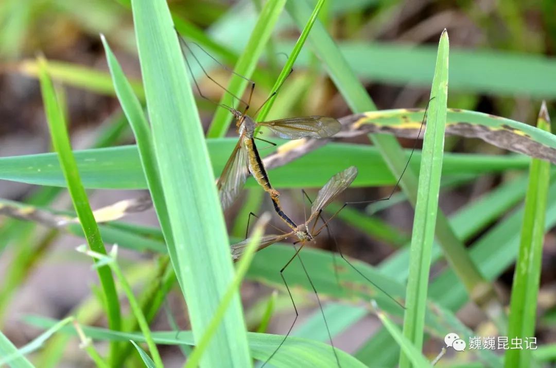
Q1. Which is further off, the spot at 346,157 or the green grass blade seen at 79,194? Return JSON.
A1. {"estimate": "spot at 346,157"}

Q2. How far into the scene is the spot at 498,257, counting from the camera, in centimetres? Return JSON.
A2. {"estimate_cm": 18.4}

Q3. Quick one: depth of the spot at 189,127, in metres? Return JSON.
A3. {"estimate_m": 0.110}

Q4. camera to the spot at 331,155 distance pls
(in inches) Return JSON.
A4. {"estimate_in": 5.9}

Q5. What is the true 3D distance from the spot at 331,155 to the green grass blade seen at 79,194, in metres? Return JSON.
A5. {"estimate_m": 0.052}

